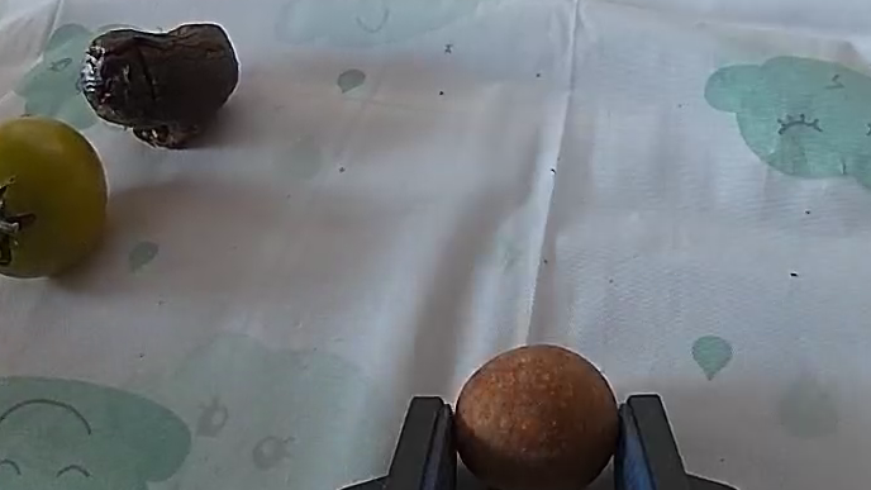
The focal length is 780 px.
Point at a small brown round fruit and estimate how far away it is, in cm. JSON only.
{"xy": [538, 417], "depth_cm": 10.7}
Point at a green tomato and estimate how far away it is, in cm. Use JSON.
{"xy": [32, 182], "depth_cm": 13.6}
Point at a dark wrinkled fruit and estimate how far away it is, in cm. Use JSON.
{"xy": [158, 86], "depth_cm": 15.8}
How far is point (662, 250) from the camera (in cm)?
15.3
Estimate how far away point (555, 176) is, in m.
0.166
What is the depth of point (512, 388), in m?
0.110
